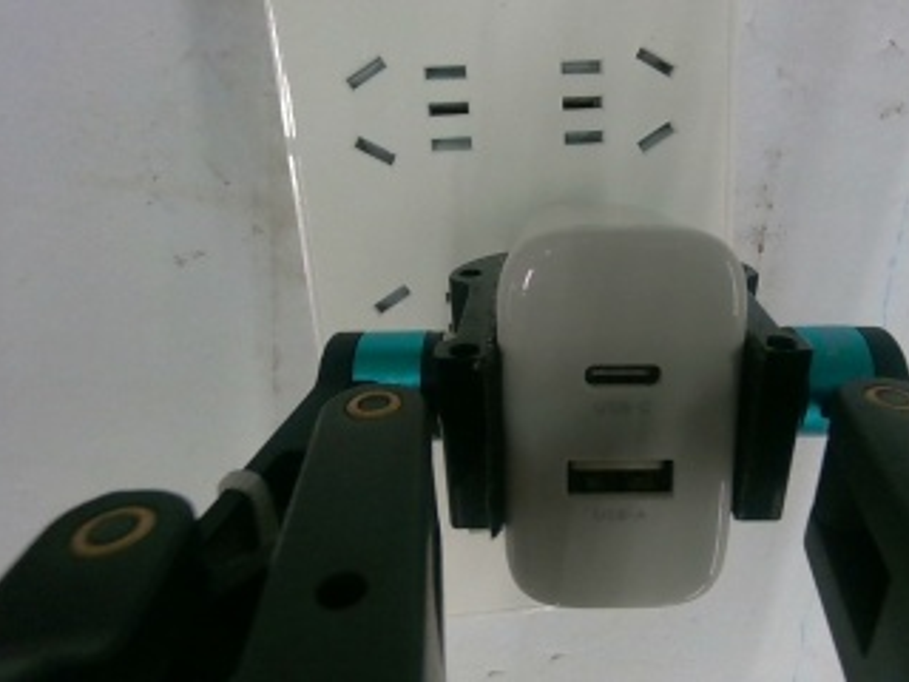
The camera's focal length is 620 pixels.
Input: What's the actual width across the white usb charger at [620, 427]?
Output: Maybe 2.9 cm.
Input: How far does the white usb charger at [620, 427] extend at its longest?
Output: Approximately 5.2 cm.
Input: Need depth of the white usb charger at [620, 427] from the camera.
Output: It's about 7.9 cm away.
